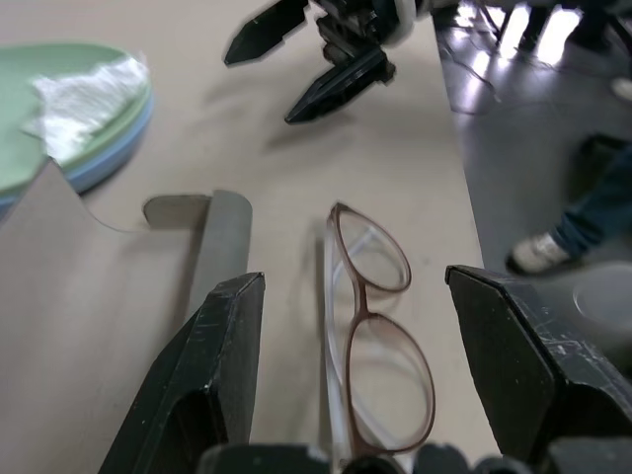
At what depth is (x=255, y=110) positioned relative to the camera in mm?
291

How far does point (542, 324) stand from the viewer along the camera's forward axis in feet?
0.225

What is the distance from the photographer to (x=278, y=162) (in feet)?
0.837

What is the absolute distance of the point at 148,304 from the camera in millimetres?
181

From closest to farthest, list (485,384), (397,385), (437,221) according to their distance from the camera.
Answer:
(485,384)
(397,385)
(437,221)

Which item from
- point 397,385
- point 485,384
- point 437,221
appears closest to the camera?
point 485,384

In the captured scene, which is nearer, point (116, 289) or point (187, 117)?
point (116, 289)

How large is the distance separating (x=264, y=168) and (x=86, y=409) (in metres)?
0.160

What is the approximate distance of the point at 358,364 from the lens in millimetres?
169

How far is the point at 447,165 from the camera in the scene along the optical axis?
0.255 m

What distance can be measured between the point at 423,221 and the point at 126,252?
0.529 ft

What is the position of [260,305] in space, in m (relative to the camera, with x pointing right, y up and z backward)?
(-0.015, -0.017, -0.103)

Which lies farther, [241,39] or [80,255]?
[241,39]

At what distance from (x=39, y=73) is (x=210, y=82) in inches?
5.11

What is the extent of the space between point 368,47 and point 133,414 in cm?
25.2

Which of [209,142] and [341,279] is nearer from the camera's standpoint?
[341,279]

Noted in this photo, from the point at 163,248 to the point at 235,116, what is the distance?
13.0 centimetres

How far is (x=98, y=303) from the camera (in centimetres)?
18.2

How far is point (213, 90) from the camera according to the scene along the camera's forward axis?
306mm

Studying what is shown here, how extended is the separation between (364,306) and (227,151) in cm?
14.2

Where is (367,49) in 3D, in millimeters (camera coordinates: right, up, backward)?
(33, 123, -252)

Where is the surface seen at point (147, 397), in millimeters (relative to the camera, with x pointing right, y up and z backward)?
(-27, -25, -62)

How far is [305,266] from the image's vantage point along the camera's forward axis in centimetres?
20.3
